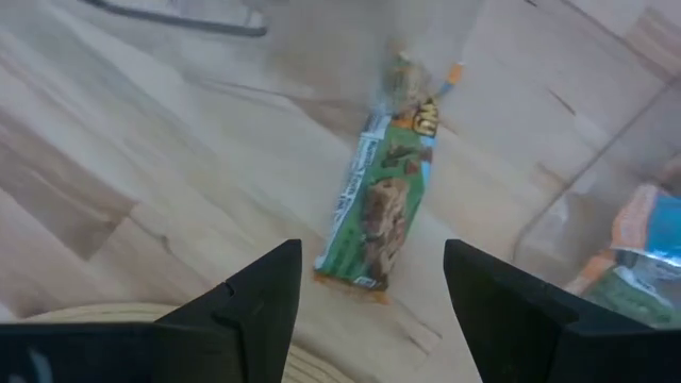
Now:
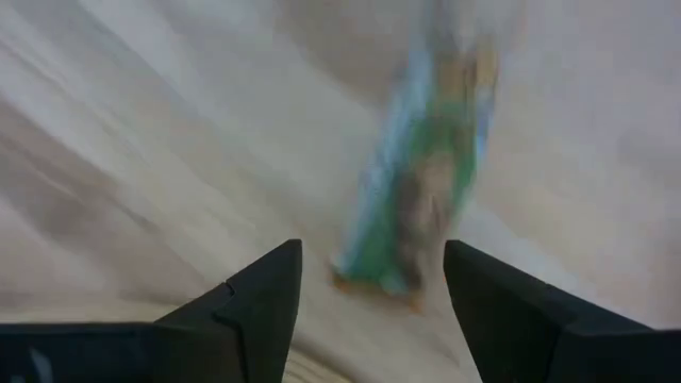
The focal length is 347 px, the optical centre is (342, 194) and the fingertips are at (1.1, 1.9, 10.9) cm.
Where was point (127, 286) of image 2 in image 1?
[143, 293]
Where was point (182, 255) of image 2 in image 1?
[190, 265]
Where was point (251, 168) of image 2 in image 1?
[247, 191]
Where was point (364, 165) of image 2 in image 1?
[338, 188]
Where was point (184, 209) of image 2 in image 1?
[192, 225]
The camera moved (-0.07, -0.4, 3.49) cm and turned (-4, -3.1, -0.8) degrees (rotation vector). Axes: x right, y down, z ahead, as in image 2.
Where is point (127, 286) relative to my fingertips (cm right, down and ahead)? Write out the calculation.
In image 1: (143, 293)
Lens distortion: small
Without the rotation = (143, 293) rotated by (4, 3.1, 0.8) degrees = (169, 262)
Disparity in x = 169 − 127 = 42 px
Pixels from centre = 169 − 342 = -173 px
Depth = (focal length × move right − pixels from centre × move ahead) ÷ disparity = (347 × (-0.07) − (-173) × 3.49) ÷ 42 = (-24.29 − (-603.77)) ÷ 42 = 579.48 ÷ 42 = 13.8 cm
Right of the camera ≈ -8.7 cm
Down from the camera ≈ 3.7 cm
From the fingertips = (right, down, depth) − fingertips = (-8.7, 3.7, 13.8) − (1.1, 1.9, 10.9) = (-9.8, 1.8, 2.9) cm
Between the fingers? no
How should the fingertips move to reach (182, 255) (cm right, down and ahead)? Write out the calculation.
In image 1: (190, 265)
Lens distortion: small
Without the rotation = (190, 265) rotated by (4, 3.1, 0.8) degrees = (213, 237)
Disparity in x = 213 − 182 = 31 px
Pixels from centre = 213 − 342 = -129 px
Depth = (focal length × move right − pixels from centre × move ahead) ÷ disparity = (347 × (-0.07) − (-129) × 3.49) ÷ 31 = (-24.29 − (-450.21)) ÷ 31 = 425.92 ÷ 31 = 13.7 cm
Right of the camera = (x − centre x) × depth ÷ focal length = (182 − 342) × 13.7 ÷ 347 = -6.3 cm
Down from the camera = (y − centre y) × depth ÷ focal length = (255 − 194) × 13.7 ÷ 347 = 2.4 cm
From the fingertips = (right, down, depth) − fingertips = (-6.3, 2.4, 13.7) − (1.1, 1.9, 10.9) = (-7.4, 0.5, 2.8) cm
Between the fingers? no
